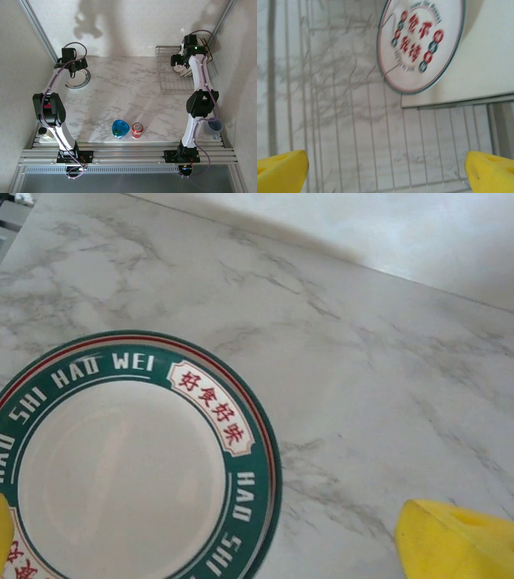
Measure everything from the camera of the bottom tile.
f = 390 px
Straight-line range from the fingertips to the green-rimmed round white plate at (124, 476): 16.1 centimeters.
